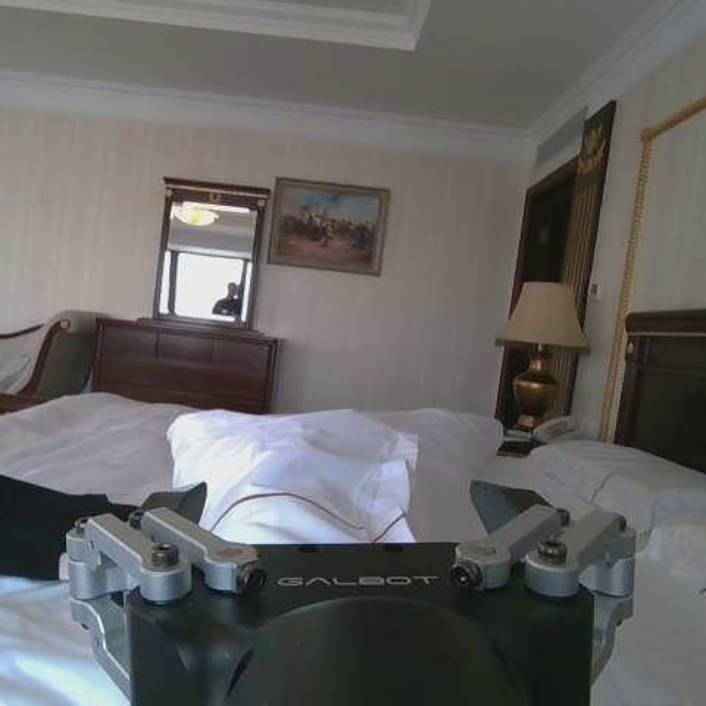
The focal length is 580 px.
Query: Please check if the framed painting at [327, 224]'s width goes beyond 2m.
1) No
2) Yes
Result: 1)
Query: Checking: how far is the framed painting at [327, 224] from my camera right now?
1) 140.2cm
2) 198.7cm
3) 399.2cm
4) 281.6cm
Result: 3)
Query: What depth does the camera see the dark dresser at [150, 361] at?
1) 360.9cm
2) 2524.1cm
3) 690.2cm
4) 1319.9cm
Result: 1)
